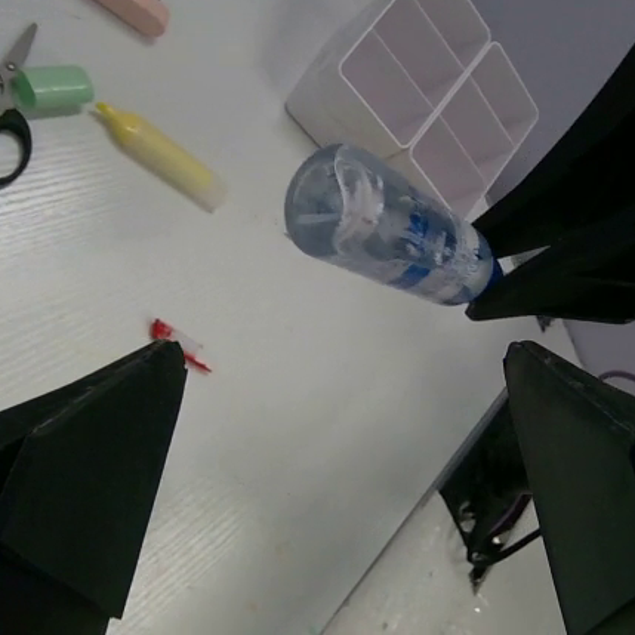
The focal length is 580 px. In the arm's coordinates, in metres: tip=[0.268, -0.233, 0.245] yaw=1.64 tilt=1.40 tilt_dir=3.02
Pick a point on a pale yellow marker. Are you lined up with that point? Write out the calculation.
Pale yellow marker: at (135, 135)
Spot straight below the gripper: (31, 450)
Error right in the image: about 0.016 m
Error up in the image: about 0.203 m
Image right, in the arm's axes = (cos(yaw), sin(yaw)) = (cos(1.64), sin(1.64)) = (-0.069, 0.998)
Image up, in the arm's axes = (-sin(yaw), cos(yaw)) = (-0.998, -0.069)
Move = error right * image right + error up * image up = 0.016 * (-0.069, 0.998) + 0.203 * (-0.998, -0.069) = (-0.204, 0.002) m
Target = tip + move = (0.268, -0.233) + (-0.204, 0.002) = (0.064, -0.231) m
Length of the move = sqrt((-0.204)^2 + 0.002^2) = 0.204 m
Lined up (within 0.02 m)? 0.204 >= 0.02, so no
